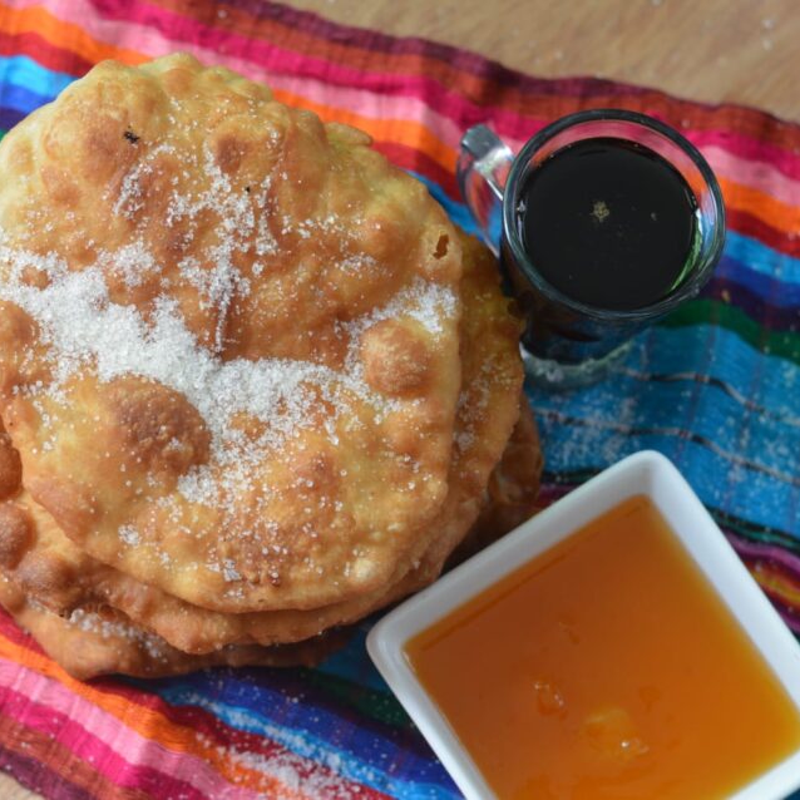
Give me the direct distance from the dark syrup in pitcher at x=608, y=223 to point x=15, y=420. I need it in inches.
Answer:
I'd say 7.1 in.
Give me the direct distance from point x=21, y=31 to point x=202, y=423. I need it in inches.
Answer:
I'd say 7.9 in.
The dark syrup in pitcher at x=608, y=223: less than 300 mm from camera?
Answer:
No.
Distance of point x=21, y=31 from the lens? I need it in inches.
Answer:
Point x=21, y=31 sits about 22.1 in away.
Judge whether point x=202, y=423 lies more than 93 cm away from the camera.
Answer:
No.
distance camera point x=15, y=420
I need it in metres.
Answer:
About 0.426 m from the camera.
